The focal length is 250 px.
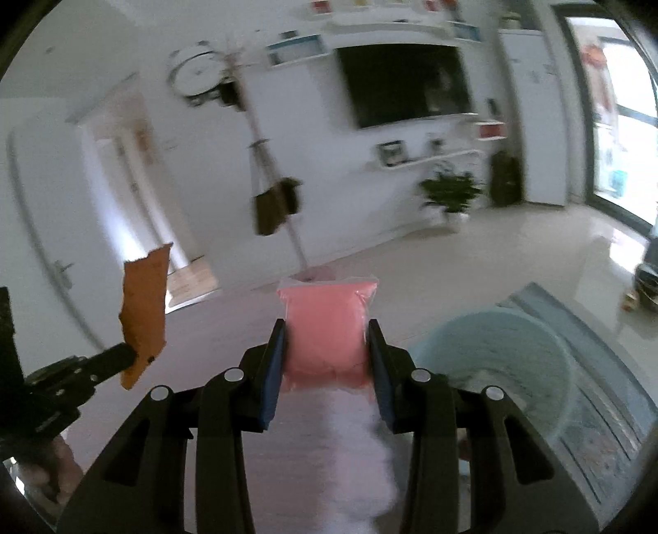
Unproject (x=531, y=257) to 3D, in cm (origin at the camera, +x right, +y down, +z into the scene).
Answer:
(133.9, -6.7, 128.4)

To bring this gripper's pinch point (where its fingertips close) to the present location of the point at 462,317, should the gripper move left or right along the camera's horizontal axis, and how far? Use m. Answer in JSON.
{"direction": "right", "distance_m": 0.215}

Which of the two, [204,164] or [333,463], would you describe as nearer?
[333,463]

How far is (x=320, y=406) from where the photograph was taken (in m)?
0.228

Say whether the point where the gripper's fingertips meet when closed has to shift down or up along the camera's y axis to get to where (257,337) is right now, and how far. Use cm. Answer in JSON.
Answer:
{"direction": "down", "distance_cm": 6.2}

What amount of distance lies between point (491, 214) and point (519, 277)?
2.963ft

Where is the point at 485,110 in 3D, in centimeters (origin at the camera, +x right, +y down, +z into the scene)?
(138.7, -139.2, 160.1)

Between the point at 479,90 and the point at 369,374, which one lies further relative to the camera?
the point at 479,90

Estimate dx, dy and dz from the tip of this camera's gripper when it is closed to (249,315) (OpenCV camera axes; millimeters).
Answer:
(-127, 39, 255)

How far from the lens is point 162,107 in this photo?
118.4cm

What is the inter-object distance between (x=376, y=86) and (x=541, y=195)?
1.814 meters

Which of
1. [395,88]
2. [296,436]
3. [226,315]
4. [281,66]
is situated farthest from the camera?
[395,88]

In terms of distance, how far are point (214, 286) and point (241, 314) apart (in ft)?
6.689

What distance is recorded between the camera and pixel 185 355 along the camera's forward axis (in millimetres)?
346

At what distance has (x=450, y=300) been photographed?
1.250 meters

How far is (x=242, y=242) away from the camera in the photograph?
1736mm

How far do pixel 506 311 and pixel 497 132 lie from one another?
2113 mm

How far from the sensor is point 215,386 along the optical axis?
0.070 metres

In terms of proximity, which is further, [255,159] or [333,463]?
[255,159]

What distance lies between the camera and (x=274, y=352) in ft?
0.304

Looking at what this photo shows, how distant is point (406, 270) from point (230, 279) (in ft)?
4.236

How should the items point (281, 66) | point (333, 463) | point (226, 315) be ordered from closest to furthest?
point (333, 463), point (226, 315), point (281, 66)

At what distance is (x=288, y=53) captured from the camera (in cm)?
119.1

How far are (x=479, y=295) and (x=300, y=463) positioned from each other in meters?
1.333

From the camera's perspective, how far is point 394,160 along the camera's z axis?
168.5cm

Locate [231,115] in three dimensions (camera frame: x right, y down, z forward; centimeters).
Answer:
(-62.5, -97.9, 133.1)

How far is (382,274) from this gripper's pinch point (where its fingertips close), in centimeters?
154.1
